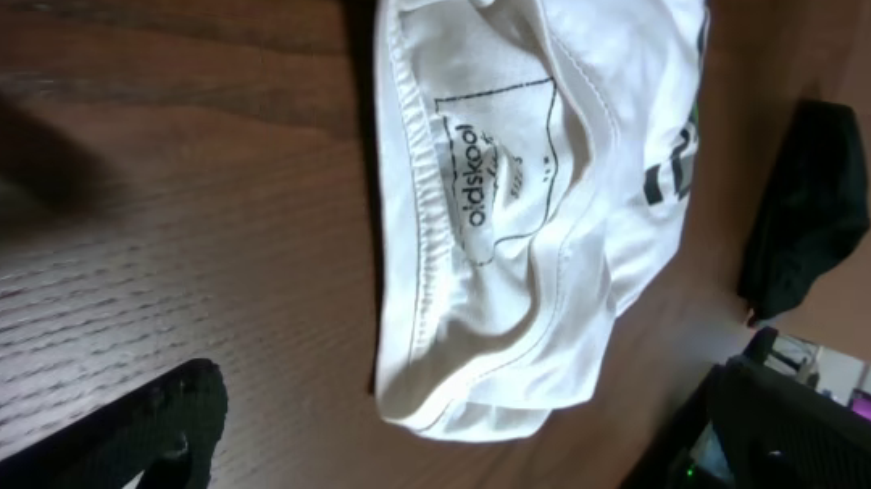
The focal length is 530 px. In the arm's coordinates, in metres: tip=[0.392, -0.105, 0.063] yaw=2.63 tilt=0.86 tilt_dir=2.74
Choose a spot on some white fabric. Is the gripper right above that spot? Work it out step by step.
White fabric: pixel (542, 13)
Spot straight below the gripper: (259, 256)
Offset right in the picture ≈ 0.074 m
Offset up in the picture ≈ 0.061 m
Picture right, in the arm's axes = (cos(yaw), sin(yaw)) = (cos(2.63), sin(2.63)) = (-0.872, 0.490)
Picture up, in the arm's axes = (-sin(yaw), cos(yaw)) = (-0.490, -0.872)
Move = offset right × picture right + offset up × picture up = 0.074 × (-0.872, 0.490) + 0.061 × (-0.490, -0.872) = (-0.094, -0.017) m
Target = tip + move = (0.392, -0.105) + (-0.094, -0.017) = (0.298, -0.122) m
Length of the move = √((-0.094)² + (-0.017)²) = 0.096 m
Lined up (within 0.02 m)? 0.096 ≥ 0.02, so no
